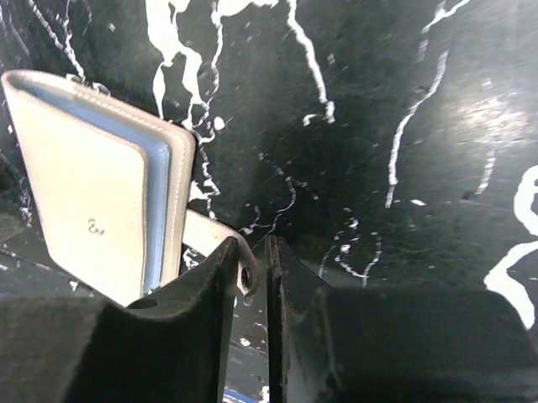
Query: Where does the card holder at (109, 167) sit laterally compared with the fingertips? Answer in a sentence.
Result: The horizontal offset in the image from the tool tip to the card holder is 5.5 cm to the left.
Query: how much further does the gripper need to advance to be level with the card holder
Answer in a sentence.
Result: The forward offset of the card holder from the gripper's fingertips along the gripper's pointing direction is 1.2 cm.
